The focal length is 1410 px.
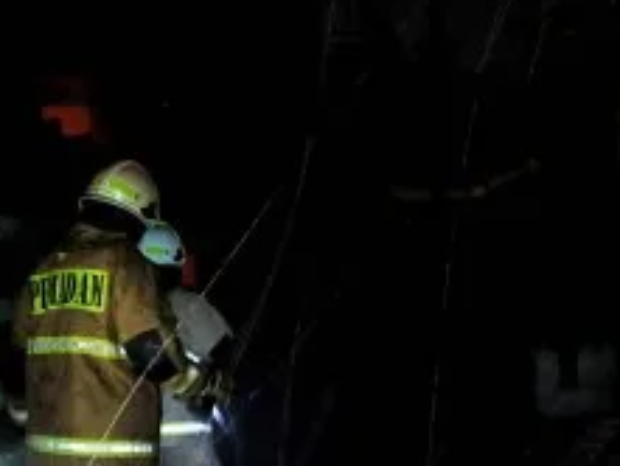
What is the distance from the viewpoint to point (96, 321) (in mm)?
7030

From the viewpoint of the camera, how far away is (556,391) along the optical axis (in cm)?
1707

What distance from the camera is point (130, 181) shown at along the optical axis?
7444 mm

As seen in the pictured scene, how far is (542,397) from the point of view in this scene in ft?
56.4

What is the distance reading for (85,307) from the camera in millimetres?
7040

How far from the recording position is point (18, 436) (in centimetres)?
1145
